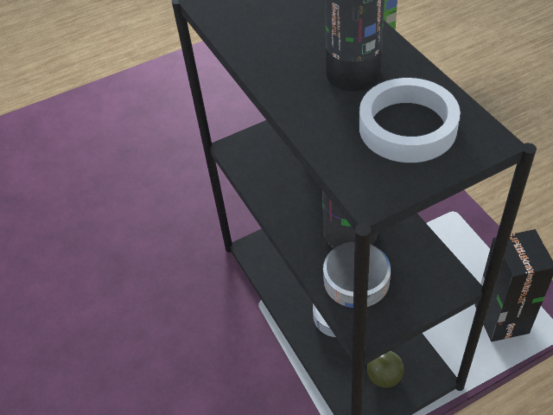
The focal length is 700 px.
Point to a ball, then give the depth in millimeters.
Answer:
[386, 370], 1041 millimeters

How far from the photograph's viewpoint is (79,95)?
5.285 feet

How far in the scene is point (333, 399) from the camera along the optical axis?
1073 millimetres

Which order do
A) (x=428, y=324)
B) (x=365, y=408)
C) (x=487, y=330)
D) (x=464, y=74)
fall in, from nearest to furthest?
(x=428, y=324) → (x=365, y=408) → (x=487, y=330) → (x=464, y=74)

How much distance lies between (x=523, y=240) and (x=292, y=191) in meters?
0.351

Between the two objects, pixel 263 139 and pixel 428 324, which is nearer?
pixel 428 324

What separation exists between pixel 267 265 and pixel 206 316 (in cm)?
14.0

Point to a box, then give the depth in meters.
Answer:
(518, 286), 1.012 meters

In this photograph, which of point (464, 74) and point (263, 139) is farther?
point (464, 74)

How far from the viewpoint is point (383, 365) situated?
1044 millimetres

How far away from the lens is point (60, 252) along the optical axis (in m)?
1.320

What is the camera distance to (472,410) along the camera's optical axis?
1.930 m

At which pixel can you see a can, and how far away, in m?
[344,274], 0.869 m

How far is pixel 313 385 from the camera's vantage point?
43.65 inches

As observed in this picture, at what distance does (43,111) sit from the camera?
158.3 cm

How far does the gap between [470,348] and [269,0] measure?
1.810 feet

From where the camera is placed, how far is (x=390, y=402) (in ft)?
3.489

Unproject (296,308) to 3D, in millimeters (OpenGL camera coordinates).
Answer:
(35, -171, -1184)

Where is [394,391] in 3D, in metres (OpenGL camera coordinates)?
(0.183, -0.285, -1.075)

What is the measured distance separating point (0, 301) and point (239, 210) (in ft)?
1.522
